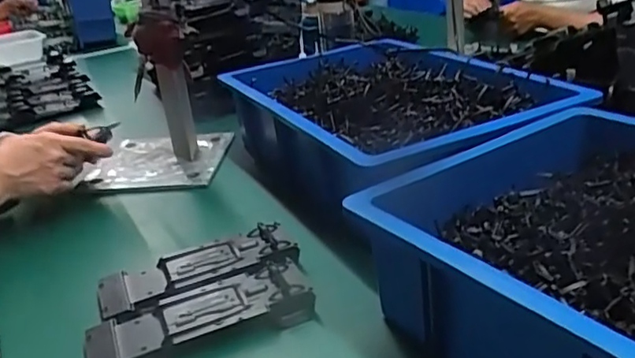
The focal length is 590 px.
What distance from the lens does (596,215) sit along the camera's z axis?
43.8 centimetres

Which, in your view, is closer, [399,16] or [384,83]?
[384,83]

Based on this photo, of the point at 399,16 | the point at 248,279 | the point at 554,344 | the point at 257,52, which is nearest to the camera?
the point at 554,344

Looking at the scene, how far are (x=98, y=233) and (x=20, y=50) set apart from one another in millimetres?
1290

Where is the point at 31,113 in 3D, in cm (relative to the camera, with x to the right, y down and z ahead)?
(-59.1, -13.6, 123.0)

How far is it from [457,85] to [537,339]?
504mm

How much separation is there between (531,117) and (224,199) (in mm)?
397

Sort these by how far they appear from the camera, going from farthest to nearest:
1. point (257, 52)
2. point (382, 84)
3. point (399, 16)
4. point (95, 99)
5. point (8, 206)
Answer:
1. point (399, 16)
2. point (95, 99)
3. point (257, 52)
4. point (382, 84)
5. point (8, 206)

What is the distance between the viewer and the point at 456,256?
391mm

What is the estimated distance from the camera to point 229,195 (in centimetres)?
79.8

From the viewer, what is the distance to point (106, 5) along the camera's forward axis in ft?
7.399

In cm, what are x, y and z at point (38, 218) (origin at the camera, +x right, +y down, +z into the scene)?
(-35.8, 5.0, 76.0)

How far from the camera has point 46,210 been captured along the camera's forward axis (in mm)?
769

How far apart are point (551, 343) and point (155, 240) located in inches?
20.06

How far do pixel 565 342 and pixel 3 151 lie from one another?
0.673m

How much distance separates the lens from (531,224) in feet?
1.554

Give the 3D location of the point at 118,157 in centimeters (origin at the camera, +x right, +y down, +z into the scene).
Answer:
(-31.4, -3.4, 93.7)

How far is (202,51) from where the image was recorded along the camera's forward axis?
3.446ft

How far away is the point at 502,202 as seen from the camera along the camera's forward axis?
0.532 meters

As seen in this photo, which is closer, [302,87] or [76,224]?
[76,224]

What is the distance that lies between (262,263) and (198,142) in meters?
0.432

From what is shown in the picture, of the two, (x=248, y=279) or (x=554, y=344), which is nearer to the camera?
(x=554, y=344)

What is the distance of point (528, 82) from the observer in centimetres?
73.5
